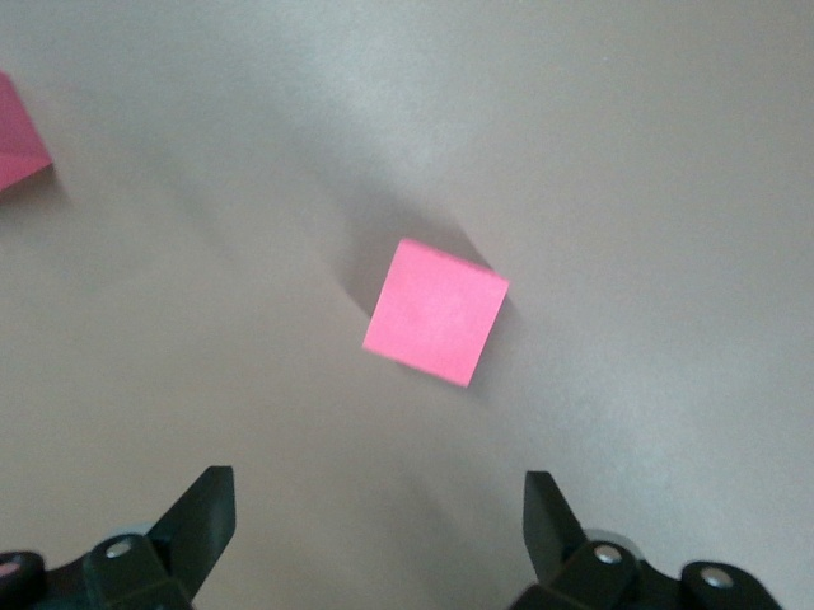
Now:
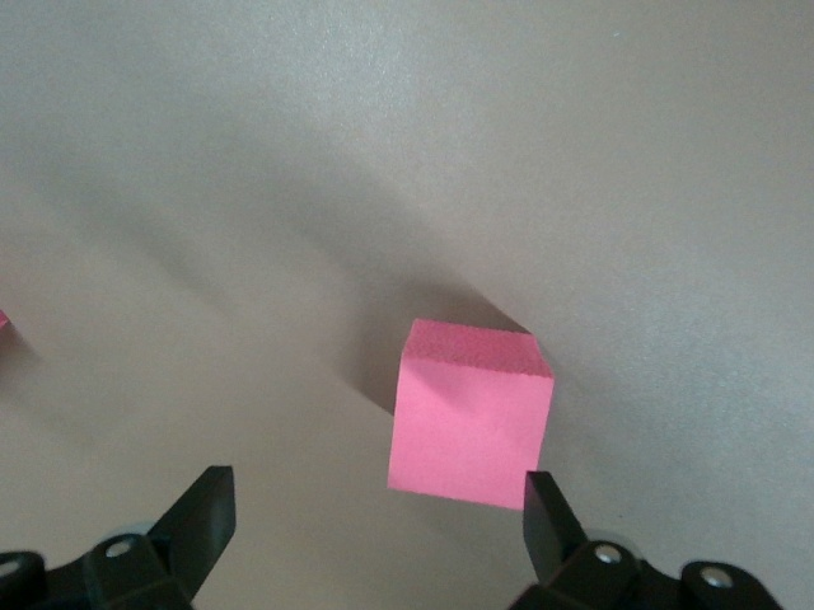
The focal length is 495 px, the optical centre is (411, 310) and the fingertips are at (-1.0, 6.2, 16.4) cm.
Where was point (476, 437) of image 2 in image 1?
[440, 318]
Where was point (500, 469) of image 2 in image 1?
[455, 346]
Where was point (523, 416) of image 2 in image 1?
[479, 308]
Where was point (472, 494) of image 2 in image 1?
[429, 364]
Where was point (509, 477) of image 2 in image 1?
[461, 355]
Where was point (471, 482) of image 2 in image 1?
[429, 352]
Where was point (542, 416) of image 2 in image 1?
[494, 310]
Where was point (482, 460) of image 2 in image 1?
[442, 337]
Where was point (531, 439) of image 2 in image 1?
[482, 325]
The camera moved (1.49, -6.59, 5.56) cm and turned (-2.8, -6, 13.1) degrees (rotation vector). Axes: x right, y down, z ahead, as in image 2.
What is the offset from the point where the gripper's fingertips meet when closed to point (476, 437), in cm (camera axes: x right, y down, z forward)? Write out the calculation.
Same point in image 1: (440, 318)
Lens distortion: small
Corrected for the turn = (440, 318) rotated by (2.8, 6, -13.1) degrees = (490, 281)
Shift in y = 281 − 437 = -156 px
Pixels from centre = 281 − 310 = -29 px
Depth = (focal length × move down − pixels from centre × move ahead) / shift = (495 × (-6.59) − (-29) × 5.56) / (-156) = (-3262.05 − (-161.24)) / (-156) = -3100.81 / (-156) = 19.9 cm
Right of the camera = (x − centre x) × depth / focal length = (476 − 411) × 19.9 / 495 = 2.6 cm
Down from the camera = (y − centre y) × depth / focal length = (437 − 310) × 19.9 / 495 = 5.1 cm
Offset = (right, down, depth) − fingertips = (2.6, 5.1, 19.9) − (-1.0, 6.2, 16.4) = (3.6, -1.1, 3.5) cm
Between the fingers? no
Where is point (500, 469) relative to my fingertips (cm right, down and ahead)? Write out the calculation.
Same point in image 1: (455, 346)
Lens distortion: small
Corrected for the turn = (455, 346) rotated by (2.8, 6, -13.1) degrees = (512, 305)
Shift in y = 305 − 469 = -164 px
Pixels from centre = 305 − 310 = -5 px
Depth = (focal length × move down − pixels from centre × move ahead) / shift = (495 × (-6.59) − (-5) × 5.56) / (-164) = (-3262.05 − (-27.8)) / (-164) = -3234.25 / (-164) = 19.7 cm
Right of the camera = (x − centre x) × depth / focal length = (500 − 411) × 19.7 / 495 = 3.5 cm
Down from the camera = (y − centre y) × depth / focal length = (469 − 310) × 19.7 / 495 = 6.3 cm
Offset = (right, down, depth) − fingertips = (3.5, 6.3, 19.7) − (-1.0, 6.2, 16.4) = (4.5, 0.1, 3.3) cm
Between the fingers? no
